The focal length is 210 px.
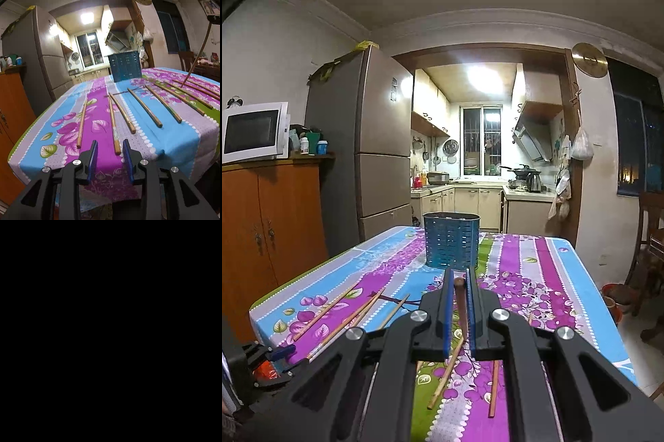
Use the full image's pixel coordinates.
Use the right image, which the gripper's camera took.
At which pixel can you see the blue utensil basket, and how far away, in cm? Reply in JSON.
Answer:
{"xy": [451, 243], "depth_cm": 54.4}

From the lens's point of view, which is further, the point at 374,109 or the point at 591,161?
the point at 591,161

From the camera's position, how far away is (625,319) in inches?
38.67

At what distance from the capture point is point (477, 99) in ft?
10.817

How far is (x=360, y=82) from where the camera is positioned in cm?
94.2

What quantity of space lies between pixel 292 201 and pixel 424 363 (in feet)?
3.356

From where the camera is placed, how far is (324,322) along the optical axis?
13.10 inches

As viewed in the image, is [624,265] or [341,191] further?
[624,265]

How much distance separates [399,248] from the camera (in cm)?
72.9

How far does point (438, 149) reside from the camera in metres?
3.740

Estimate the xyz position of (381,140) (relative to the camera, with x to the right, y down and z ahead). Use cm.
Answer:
(-38.7, -49.4, 118.3)

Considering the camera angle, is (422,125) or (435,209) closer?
(435,209)

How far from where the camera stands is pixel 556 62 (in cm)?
129.0

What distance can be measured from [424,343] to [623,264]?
2136 millimetres

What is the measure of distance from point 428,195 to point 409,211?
0.657 meters

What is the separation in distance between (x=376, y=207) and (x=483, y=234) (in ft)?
2.251

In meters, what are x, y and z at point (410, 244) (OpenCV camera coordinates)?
(-0.121, 0.086, 0.767)

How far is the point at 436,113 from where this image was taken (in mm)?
2809
